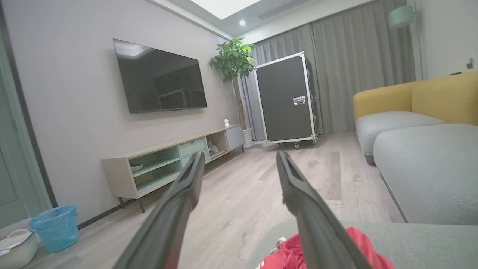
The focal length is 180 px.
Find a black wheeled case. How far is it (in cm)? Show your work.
Pixel: (286, 99)
Endpoints: (259, 107), (313, 97)
Span in pixels = √((313 - 259)² + (107 - 97)²) = 55 px
Real span ≈ 75.9 cm
Depth = focal length · real span / span in pixels = 180 · 75.9 / 55 = 248.4 cm
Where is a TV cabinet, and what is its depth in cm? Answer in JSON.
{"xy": [167, 160], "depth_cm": 198.5}
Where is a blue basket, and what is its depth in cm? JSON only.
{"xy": [56, 228], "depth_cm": 118.8}
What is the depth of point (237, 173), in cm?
215.2
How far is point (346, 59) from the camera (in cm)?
312.3
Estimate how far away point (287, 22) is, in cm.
340.6
